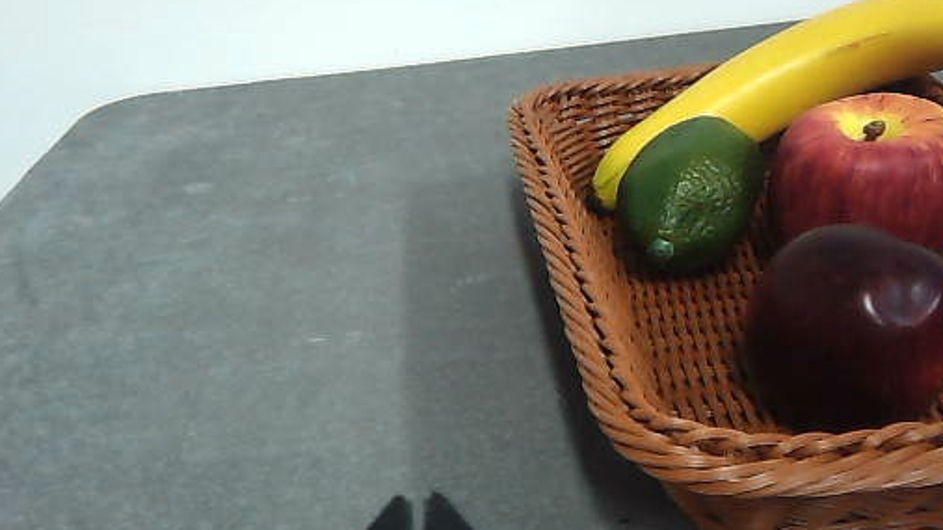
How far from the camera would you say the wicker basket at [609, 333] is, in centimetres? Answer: Close to 25.3 centimetres.
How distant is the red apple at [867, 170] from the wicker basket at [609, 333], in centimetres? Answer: The distance is about 12.9 centimetres.
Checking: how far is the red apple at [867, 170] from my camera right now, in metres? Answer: Estimated at 0.304 metres.
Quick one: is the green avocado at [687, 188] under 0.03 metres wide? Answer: No.
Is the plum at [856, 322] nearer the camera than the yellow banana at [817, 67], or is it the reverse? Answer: Pretty sure it's the plum.
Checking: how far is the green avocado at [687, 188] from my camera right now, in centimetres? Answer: The green avocado at [687, 188] sits about 33.8 centimetres away.
